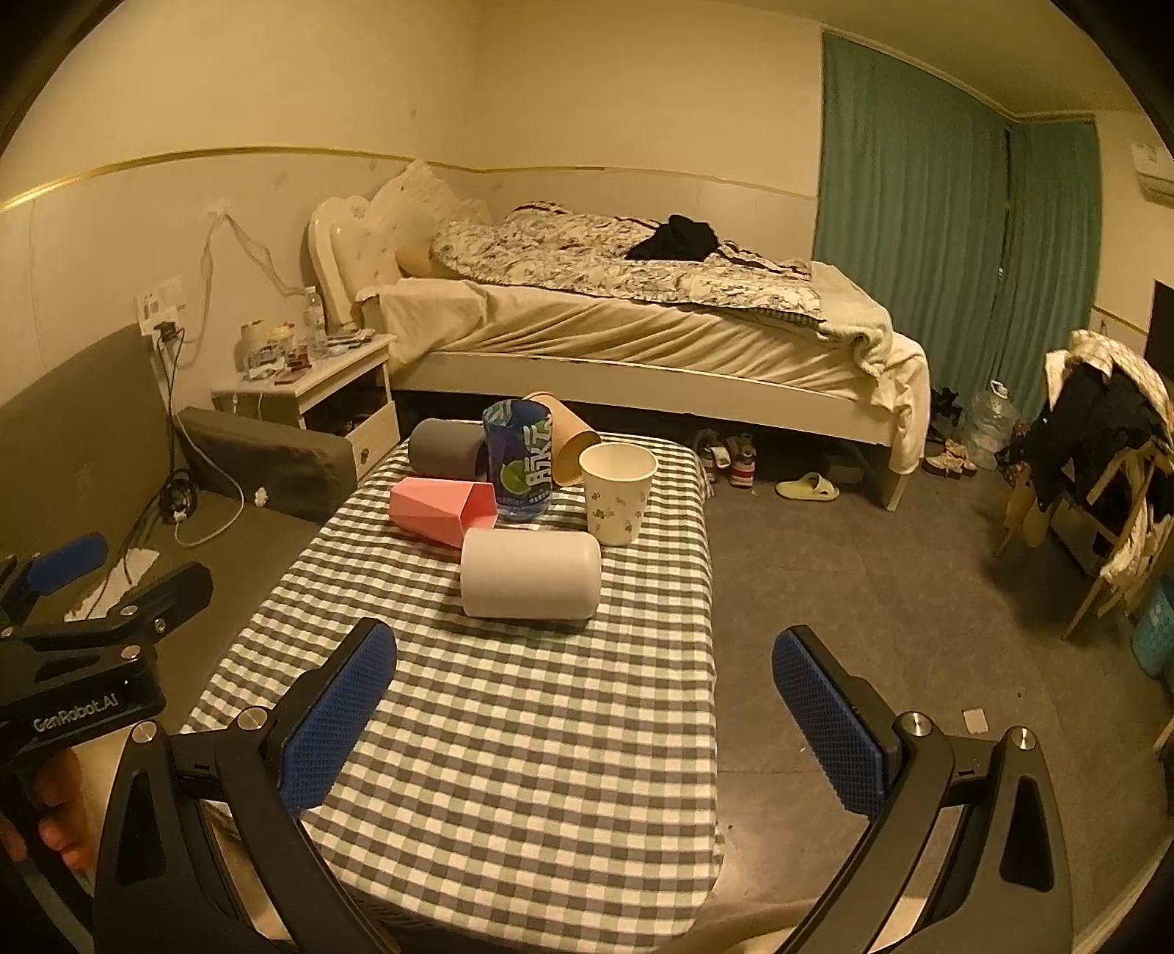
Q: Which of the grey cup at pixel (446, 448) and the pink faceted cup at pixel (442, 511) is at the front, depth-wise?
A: The pink faceted cup.
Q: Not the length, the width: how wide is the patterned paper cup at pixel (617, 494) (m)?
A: 0.059 metres.
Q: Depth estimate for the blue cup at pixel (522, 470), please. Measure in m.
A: 0.426 metres.
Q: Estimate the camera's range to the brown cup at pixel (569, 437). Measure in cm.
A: 47.4 centimetres.
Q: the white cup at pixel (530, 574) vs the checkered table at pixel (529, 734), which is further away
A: The white cup.
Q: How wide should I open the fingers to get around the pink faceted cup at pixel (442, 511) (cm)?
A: 6.1 centimetres.
